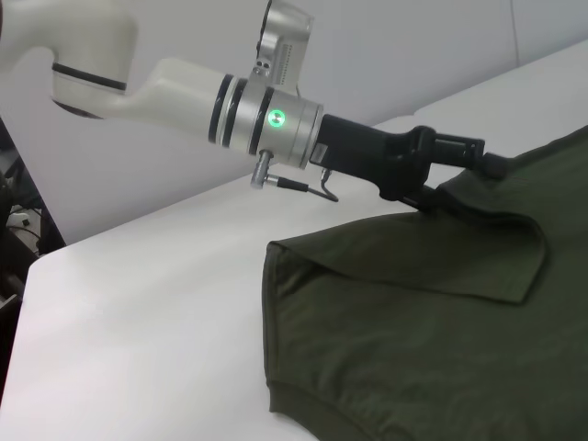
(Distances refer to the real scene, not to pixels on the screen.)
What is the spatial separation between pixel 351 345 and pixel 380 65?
0.590m

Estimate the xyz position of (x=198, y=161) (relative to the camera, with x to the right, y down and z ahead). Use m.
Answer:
(-0.152, -0.091, 0.840)

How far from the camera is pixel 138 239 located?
73.5 centimetres

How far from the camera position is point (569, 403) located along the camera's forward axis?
1.004 ft

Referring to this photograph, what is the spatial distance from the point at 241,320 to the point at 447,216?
0.720ft

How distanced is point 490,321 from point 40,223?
190.4 cm

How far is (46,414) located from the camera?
1.460 ft

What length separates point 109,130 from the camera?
2.566 ft

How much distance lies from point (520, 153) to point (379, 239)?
0.227 meters

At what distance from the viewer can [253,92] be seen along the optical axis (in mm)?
445

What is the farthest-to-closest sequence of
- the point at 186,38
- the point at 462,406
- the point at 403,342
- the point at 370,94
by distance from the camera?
the point at 370,94 > the point at 186,38 > the point at 403,342 > the point at 462,406

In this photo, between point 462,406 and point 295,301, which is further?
point 295,301

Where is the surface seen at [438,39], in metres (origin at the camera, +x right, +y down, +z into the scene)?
(0.223, -0.291, 0.898)

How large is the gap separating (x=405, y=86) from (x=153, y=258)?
19.69 inches

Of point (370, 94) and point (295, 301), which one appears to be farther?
point (370, 94)

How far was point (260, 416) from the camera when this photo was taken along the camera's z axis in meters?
0.378

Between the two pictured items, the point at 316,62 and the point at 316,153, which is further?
the point at 316,62

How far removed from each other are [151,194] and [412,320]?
1.752 ft

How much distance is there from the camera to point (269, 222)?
2.181ft

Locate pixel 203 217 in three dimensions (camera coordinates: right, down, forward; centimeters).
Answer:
(-12.8, -0.6, 74.3)

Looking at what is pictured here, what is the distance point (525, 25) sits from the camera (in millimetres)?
942

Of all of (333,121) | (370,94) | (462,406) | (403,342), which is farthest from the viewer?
(370,94)

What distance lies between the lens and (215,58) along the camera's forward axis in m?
0.787
